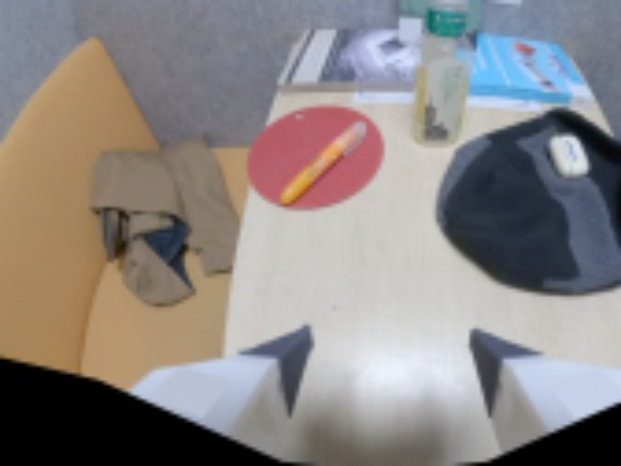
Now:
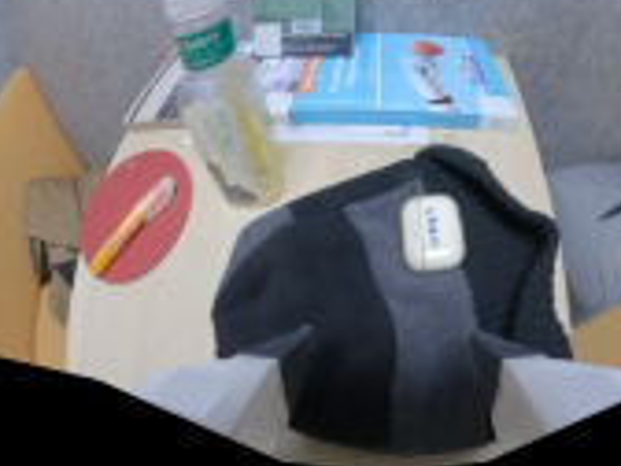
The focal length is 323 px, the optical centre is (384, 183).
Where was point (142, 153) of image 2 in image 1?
[308, 108]
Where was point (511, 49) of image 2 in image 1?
[576, 52]
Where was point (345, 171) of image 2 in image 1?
[496, 125]
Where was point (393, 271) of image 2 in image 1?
[551, 177]
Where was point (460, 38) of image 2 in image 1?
[543, 42]
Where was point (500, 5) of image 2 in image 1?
[571, 19]
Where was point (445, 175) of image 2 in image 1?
[565, 126]
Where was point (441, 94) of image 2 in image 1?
[544, 79]
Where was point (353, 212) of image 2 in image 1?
[520, 144]
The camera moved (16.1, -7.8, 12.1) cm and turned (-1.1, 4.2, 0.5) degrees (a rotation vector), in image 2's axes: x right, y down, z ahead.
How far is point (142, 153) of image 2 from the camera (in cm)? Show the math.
In image 1: (308, 108)
Lens distortion: too large to triangulate
Depth ≈ 31.8 cm
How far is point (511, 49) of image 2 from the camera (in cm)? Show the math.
In image 1: (576, 52)
Lens distortion: too large to triangulate
Depth ≈ 46.0 cm
